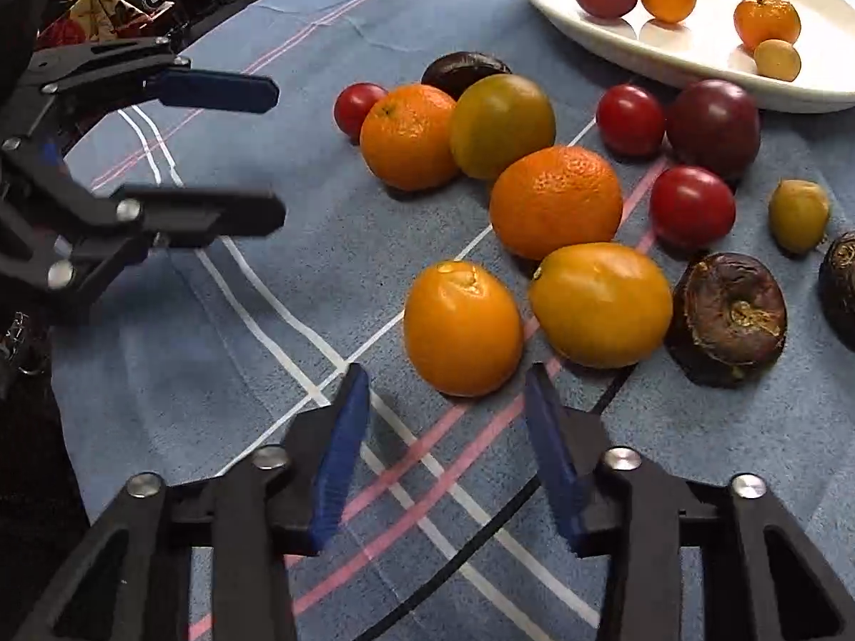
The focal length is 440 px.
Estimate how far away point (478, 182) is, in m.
0.181
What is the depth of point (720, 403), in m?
0.111
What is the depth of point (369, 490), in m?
0.117
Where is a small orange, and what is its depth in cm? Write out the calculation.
Location: (462, 328)
Endpoints: (463, 261), (463, 399)
Size in pixels = 399 - 261 = 138 px
Actual size: about 3.8 cm
Depth = focal length * actual size / size in pixels = 440 * 3.8 / 138 = 12.1 cm
